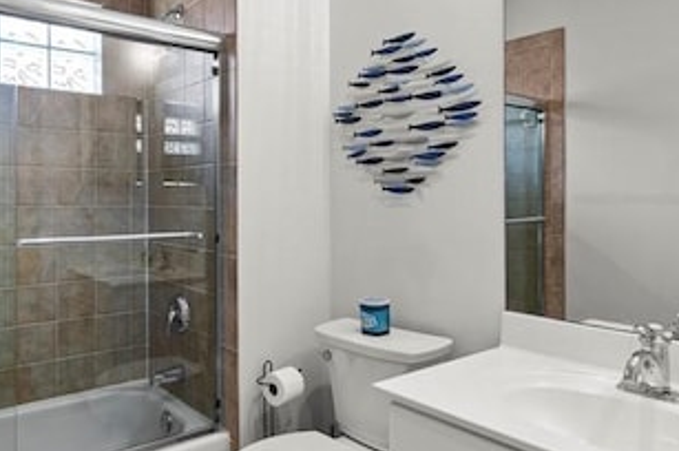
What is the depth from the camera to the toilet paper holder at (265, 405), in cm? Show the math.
Opposite edges: (264, 359), (266, 437)
True size parallel to the image plane ≈ 28.5 cm
Size in pixels = √((266 - 264)² + (437 - 359)²) = 78 px
Focal length ≈ 550 px
Distance = focal length × true size / size in pixels = 550 × 28.5 / 78 = 201.0 cm
